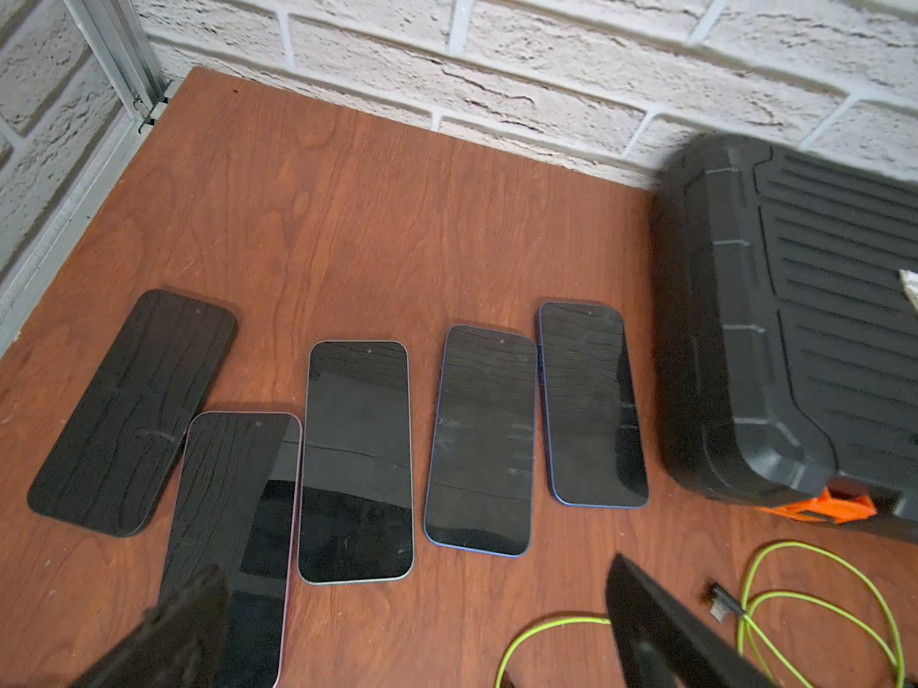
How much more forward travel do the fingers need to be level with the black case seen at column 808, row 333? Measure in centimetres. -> 17.1 cm
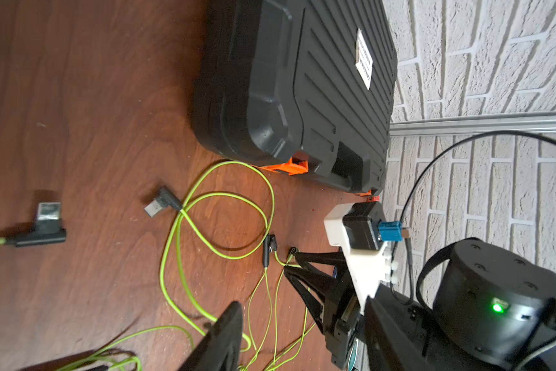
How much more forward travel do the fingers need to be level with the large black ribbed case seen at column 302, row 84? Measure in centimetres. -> 12.2 cm
